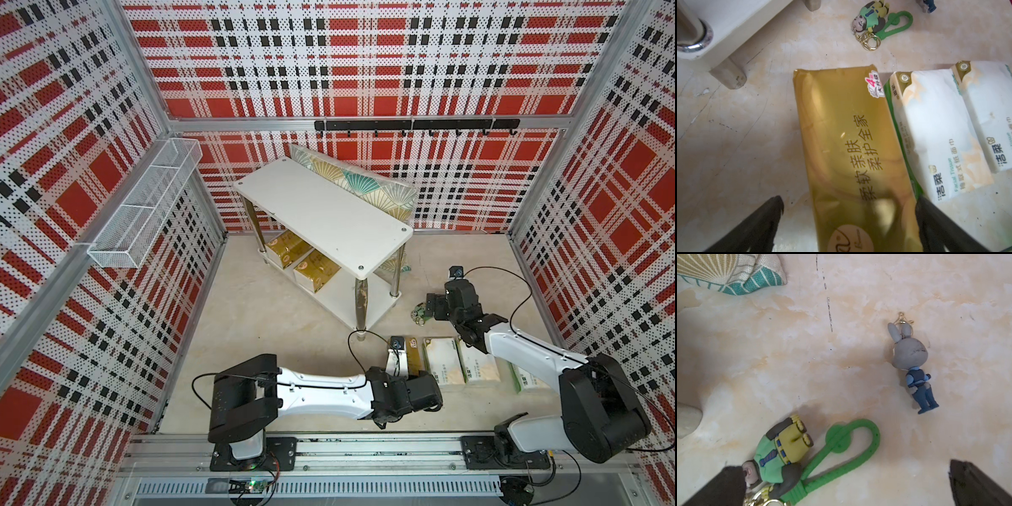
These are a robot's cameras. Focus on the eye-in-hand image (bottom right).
Question: Gripper needs to go left or right to reach the green figure keychain @ (786, 455)?
Answer: left

Question: What depth would a depth sensor at the camera report for the green figure keychain @ (786, 455)? Measure in millimetres. Number only.
Answer: 179

